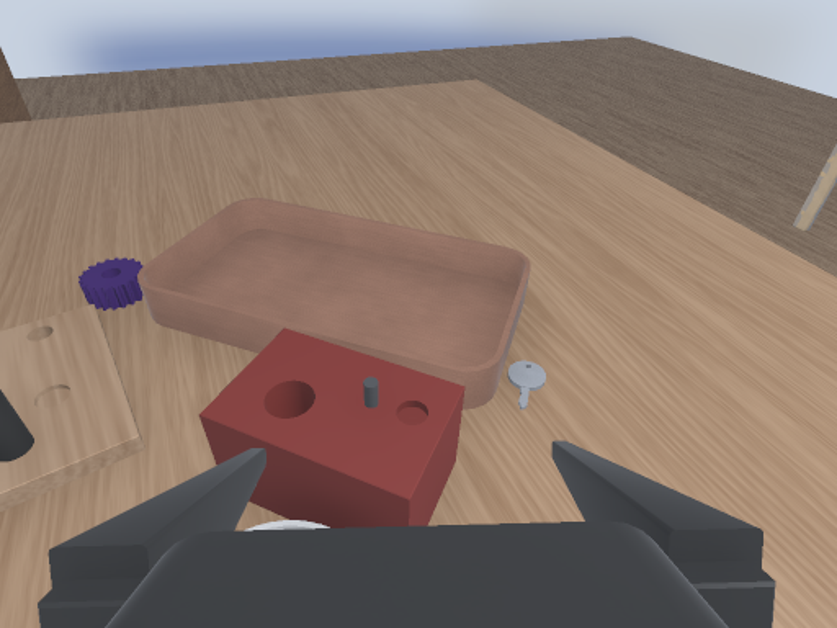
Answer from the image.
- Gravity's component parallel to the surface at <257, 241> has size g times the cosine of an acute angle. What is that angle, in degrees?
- roughly 90°
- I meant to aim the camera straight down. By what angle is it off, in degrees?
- roughly 51°
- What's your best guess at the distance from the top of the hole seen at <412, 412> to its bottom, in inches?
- roughly 0.2 inches
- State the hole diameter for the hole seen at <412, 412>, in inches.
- roughly 0.6 inches
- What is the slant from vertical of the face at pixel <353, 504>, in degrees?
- roughly 0°
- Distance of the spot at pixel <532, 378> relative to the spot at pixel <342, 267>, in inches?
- roughly 7.8 inches
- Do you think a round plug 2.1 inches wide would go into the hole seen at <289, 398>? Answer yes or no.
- no
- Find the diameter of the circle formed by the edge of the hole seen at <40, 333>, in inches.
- roughly 0.6 inches
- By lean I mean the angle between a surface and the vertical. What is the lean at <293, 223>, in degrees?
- roughly 0°
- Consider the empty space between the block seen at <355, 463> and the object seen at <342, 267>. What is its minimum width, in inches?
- roughly 1.3 inches
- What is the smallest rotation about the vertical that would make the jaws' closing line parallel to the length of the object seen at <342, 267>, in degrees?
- roughly 21°
